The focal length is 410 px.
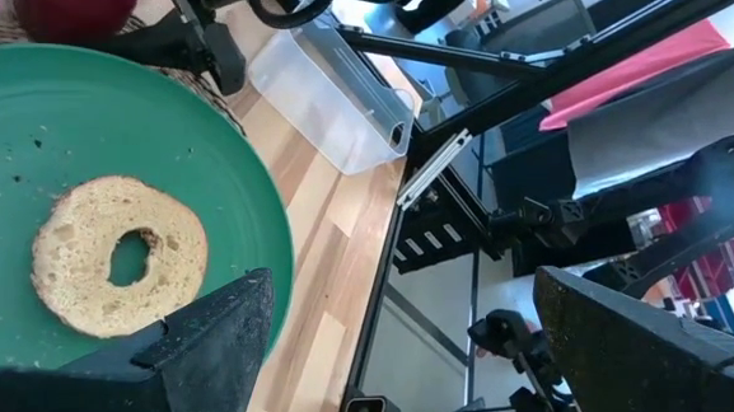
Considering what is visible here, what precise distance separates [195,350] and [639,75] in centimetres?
369.2

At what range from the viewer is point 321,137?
1.602 ft

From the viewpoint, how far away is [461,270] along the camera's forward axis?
106.00 inches

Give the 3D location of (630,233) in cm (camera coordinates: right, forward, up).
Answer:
(201.2, 311.4, -20.9)

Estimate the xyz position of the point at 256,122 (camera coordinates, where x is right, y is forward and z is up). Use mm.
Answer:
(-117, 439, 88)

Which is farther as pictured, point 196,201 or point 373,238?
point 373,238

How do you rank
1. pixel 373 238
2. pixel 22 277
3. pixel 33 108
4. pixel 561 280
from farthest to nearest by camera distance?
pixel 373 238 → pixel 33 108 → pixel 22 277 → pixel 561 280

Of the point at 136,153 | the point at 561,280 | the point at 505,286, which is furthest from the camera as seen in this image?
the point at 505,286

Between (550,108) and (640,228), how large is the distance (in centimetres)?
124.7

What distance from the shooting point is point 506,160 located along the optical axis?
11.632 ft

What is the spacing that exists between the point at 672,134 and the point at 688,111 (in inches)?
6.68

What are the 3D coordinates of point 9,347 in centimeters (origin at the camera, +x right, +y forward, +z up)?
(-18.5, 21.0, -7.4)

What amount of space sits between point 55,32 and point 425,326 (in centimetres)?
206.5

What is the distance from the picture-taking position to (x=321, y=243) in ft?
1.48

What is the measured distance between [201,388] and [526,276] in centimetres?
382.7

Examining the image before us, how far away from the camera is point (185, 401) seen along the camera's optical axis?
0.06 meters

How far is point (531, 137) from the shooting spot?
365.0cm

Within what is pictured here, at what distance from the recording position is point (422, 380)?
76.66 inches

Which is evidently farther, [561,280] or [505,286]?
[505,286]

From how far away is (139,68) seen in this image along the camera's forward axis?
293mm

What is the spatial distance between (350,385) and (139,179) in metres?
0.27

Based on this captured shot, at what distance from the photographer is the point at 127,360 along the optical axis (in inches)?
2.34

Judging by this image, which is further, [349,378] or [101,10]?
[349,378]
